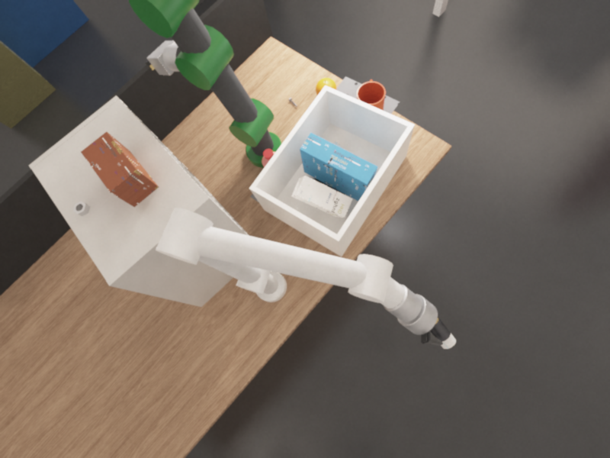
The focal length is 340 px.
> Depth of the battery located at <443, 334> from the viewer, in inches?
28.6in from the camera.
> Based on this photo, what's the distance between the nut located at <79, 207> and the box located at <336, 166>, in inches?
24.5in
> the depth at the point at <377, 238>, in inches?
The point at <377, 238> sits about 68.4in away.
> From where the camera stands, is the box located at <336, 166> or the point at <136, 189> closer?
The point at <136, 189>, I think.
